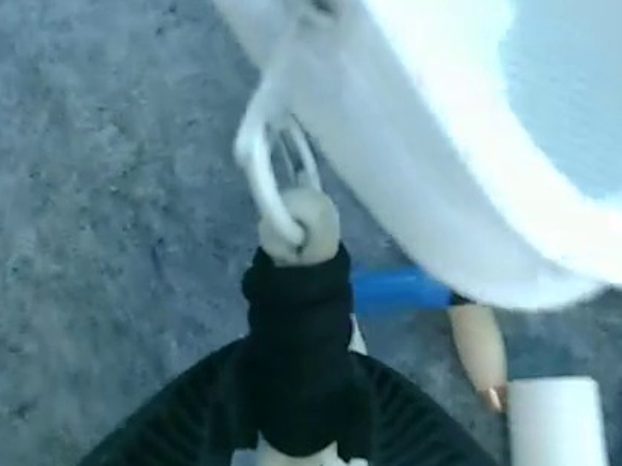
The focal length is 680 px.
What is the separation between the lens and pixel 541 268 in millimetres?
91

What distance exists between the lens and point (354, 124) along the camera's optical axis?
0.341ft

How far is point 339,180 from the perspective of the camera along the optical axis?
0.593 feet

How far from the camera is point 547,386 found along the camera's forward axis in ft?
0.495

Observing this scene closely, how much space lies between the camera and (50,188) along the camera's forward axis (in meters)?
0.179

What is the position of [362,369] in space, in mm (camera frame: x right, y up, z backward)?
(9, -24, -118)

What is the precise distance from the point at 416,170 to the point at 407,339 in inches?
3.16

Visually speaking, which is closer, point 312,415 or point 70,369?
point 312,415

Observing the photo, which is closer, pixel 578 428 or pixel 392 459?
pixel 392 459

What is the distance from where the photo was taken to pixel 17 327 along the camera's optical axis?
6.69 inches

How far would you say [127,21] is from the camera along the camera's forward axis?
0.630 feet

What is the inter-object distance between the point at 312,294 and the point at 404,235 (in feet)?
0.062

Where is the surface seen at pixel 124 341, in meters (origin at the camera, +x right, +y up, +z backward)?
(-0.045, -0.027, -0.169)

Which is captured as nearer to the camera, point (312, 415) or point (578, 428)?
point (312, 415)

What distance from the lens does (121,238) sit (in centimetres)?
17.6

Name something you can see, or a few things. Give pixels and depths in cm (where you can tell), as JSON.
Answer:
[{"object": "white ring", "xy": [273, 167]}, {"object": "pen", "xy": [404, 289], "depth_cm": 15.6}]
